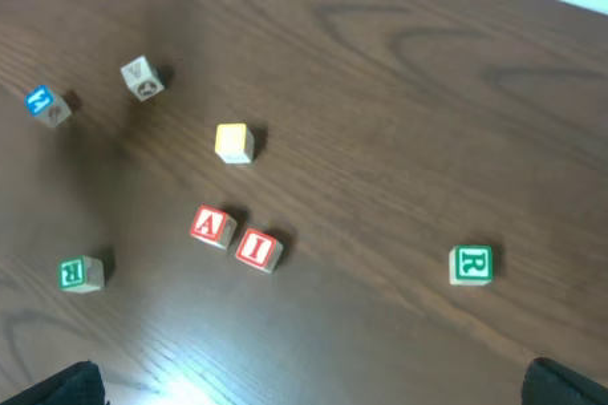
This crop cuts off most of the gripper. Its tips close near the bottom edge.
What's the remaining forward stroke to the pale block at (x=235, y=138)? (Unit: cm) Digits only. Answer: 35.5
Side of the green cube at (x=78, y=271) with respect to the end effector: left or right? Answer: left
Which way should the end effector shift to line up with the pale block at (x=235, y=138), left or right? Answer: left
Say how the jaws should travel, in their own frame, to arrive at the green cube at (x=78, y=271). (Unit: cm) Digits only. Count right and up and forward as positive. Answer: -22.7, -13.6, 29.8
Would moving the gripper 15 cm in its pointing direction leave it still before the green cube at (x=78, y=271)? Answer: Yes.
